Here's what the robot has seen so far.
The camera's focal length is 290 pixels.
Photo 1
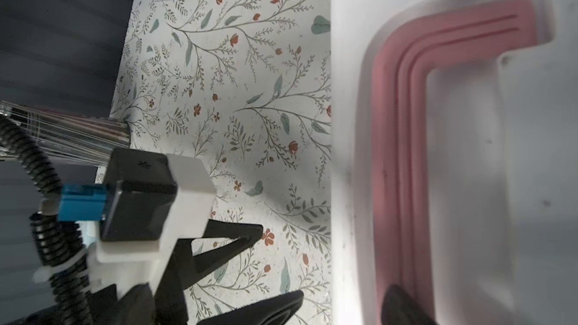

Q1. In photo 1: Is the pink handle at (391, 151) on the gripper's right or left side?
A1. right

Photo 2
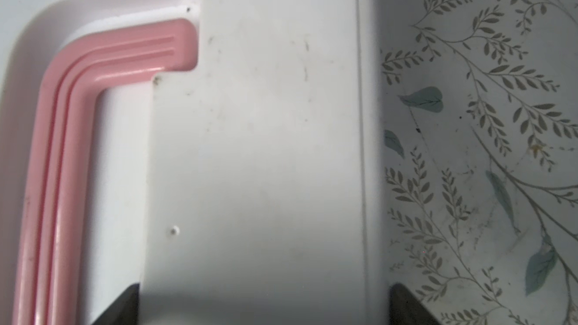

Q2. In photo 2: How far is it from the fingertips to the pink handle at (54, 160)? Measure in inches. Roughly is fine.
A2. 3

